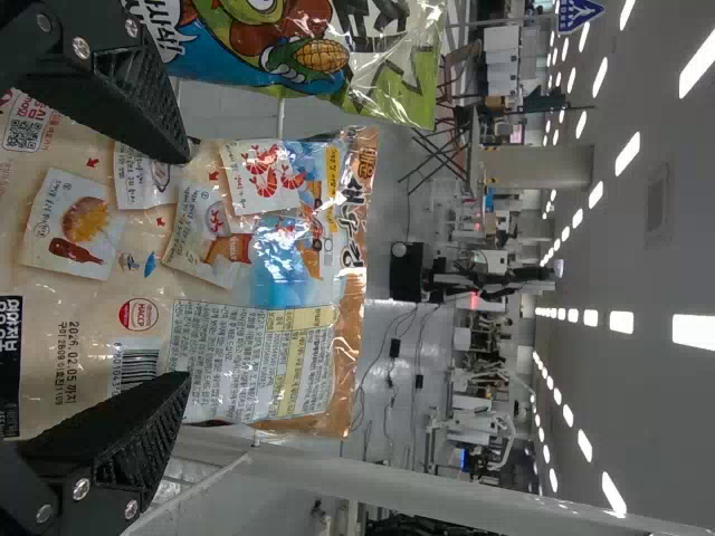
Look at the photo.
* **depth at the spot at 543,250:** 5.62 m
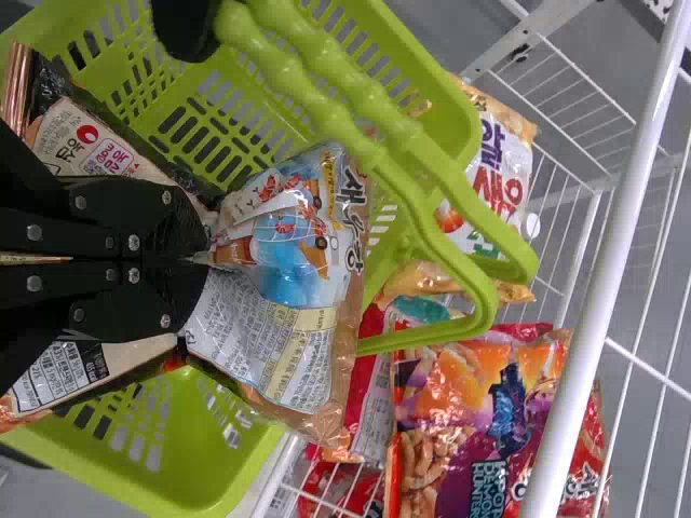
* **depth at the spot at 208,267:** 0.17 m
